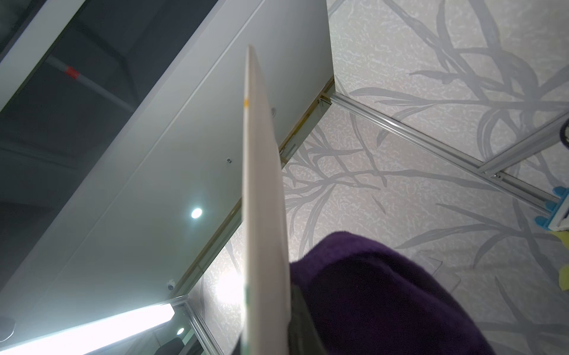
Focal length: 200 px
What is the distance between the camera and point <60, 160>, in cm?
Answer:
155cm.
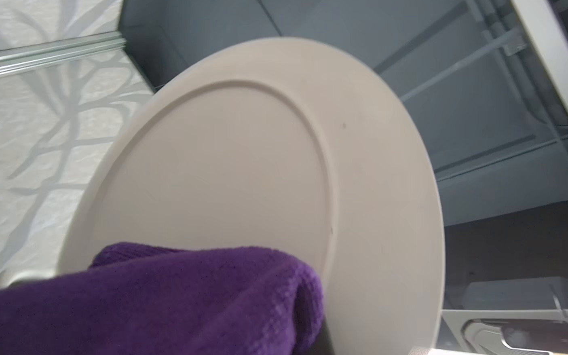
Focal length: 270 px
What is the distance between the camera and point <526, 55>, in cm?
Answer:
136cm.
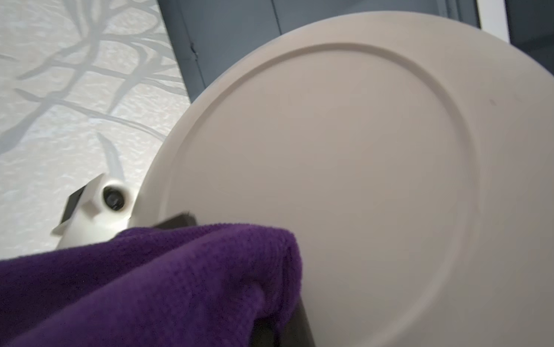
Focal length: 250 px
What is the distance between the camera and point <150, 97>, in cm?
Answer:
66cm.
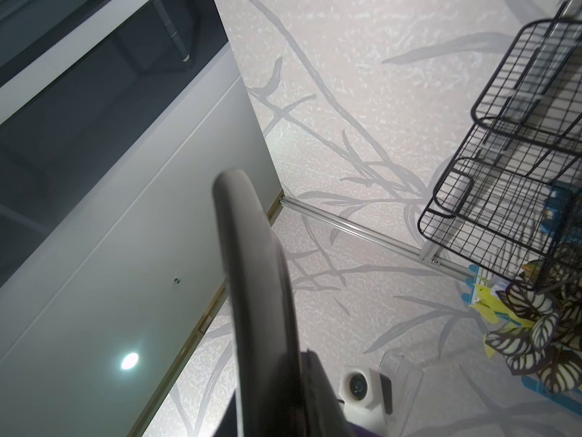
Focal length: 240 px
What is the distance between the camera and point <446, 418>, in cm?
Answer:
63cm.
